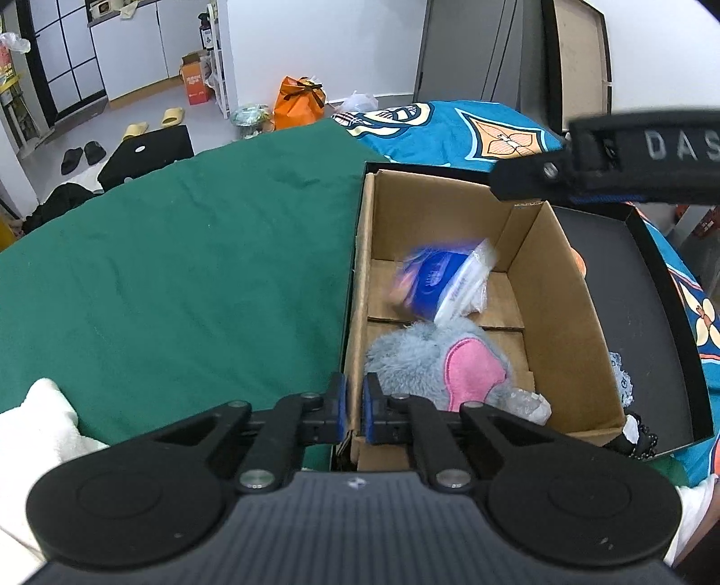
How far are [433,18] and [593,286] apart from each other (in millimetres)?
1529

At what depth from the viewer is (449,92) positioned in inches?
51.33

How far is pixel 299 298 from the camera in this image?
0.299 meters

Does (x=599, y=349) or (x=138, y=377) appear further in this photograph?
(x=138, y=377)

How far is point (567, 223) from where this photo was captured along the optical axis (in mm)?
370

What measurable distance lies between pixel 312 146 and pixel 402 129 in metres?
0.147

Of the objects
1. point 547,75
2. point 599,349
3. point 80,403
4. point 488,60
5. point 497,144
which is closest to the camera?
point 599,349

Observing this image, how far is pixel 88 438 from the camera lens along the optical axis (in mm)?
184

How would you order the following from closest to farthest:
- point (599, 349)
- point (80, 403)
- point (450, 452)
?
point (450, 452) → point (599, 349) → point (80, 403)

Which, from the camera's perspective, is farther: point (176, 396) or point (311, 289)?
point (311, 289)

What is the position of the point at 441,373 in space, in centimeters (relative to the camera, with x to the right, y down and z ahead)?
(4.2, 3.5, 15.8)

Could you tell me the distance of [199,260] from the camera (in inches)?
12.65

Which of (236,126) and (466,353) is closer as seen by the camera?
(466,353)

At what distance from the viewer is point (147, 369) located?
0.818ft

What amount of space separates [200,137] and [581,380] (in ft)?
5.340

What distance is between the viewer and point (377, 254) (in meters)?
0.303

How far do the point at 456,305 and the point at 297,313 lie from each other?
0.462 ft

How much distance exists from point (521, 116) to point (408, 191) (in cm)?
52.2

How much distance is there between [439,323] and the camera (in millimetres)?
190

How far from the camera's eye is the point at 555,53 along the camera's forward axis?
0.512m

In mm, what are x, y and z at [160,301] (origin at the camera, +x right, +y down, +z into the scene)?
(-191, 0, 291)

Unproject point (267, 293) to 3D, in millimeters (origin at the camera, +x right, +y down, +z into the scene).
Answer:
(-81, -7, 301)

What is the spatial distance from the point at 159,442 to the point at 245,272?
264mm
